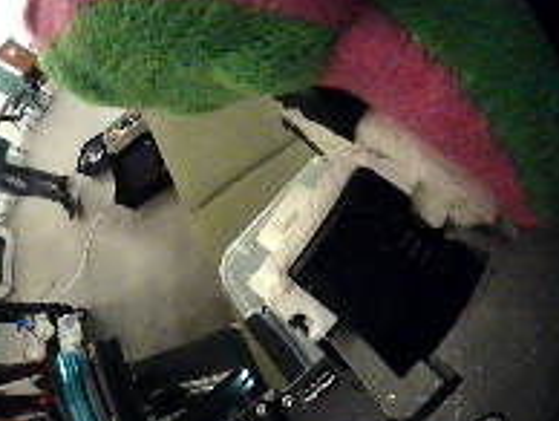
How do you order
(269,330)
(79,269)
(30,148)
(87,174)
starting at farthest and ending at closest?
(30,148)
(87,174)
(79,269)
(269,330)

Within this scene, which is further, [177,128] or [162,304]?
[162,304]

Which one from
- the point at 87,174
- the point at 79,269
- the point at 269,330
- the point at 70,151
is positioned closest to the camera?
the point at 269,330

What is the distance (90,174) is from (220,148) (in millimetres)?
1575

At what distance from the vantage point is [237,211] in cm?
51.6

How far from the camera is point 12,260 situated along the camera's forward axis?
1.438 meters

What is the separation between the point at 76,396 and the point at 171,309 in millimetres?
853

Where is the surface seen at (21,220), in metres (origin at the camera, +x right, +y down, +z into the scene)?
(-3.522, -0.032, 1.635)

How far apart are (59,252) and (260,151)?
6.651 ft

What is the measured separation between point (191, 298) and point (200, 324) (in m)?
0.137

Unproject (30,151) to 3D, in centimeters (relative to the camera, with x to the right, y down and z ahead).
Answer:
(-449.1, -143.0, 230.1)

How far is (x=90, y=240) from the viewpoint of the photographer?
1.186 metres

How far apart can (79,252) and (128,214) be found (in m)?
0.612

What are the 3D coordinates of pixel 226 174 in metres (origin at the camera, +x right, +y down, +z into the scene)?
(-0.134, -0.096, 0.557)

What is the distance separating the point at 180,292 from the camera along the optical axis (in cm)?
95.9

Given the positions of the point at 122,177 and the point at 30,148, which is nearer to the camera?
the point at 122,177

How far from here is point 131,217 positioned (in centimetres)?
116.9

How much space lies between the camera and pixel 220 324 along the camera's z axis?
887 mm

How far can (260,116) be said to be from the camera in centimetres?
59.3

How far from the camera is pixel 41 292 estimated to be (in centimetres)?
113.2

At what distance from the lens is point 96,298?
1.014 metres

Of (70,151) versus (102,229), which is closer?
(102,229)

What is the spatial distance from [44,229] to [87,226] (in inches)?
38.18
